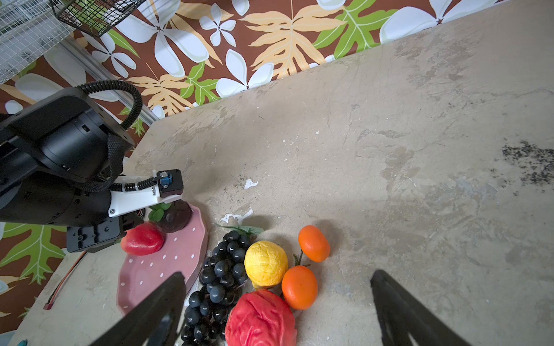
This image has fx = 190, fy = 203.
Input: Which way should the pink dotted fruit bowl at (x=145, y=270) be pushed to move it toward the nearest side edge of the photo, right or left?
1: left
2: right
Output: 1
Input: Trimming one side off the image so that the pink dotted fruit bowl at (x=145, y=270) stays in, which side goes, the right or left?
1: right
2: left
Output: 1
